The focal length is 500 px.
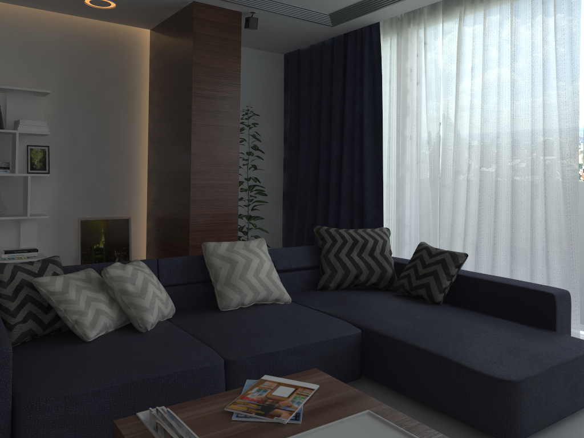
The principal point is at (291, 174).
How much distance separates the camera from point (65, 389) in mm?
1882

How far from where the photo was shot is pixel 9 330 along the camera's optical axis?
2.29m

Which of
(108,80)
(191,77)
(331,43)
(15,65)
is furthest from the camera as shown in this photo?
(331,43)

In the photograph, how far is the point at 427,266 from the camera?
330 cm

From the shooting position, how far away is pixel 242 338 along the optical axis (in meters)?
2.48

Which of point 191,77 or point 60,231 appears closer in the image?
point 191,77

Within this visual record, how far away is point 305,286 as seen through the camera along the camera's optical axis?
358 cm

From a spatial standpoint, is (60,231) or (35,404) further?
(60,231)

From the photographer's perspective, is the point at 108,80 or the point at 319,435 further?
the point at 108,80

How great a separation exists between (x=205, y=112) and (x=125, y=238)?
1659 millimetres

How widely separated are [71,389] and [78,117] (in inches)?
133

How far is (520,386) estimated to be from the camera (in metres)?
2.08

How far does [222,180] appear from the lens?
170 inches

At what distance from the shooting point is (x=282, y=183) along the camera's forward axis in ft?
19.4

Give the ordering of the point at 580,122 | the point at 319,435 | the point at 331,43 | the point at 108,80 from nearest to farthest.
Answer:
1. the point at 319,435
2. the point at 580,122
3. the point at 108,80
4. the point at 331,43

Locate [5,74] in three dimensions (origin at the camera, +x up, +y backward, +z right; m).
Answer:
(0.86, -4.40, -2.50)

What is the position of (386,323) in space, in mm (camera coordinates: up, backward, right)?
(-816, -2748, 515)

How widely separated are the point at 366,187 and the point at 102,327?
2.92 metres

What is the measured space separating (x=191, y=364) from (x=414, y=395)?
1.10 meters

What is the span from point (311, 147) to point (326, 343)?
3129 mm

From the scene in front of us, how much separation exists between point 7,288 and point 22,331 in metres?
0.21

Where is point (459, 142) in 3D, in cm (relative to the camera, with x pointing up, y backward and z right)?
(25, -399, 133)

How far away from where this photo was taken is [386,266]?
357 cm
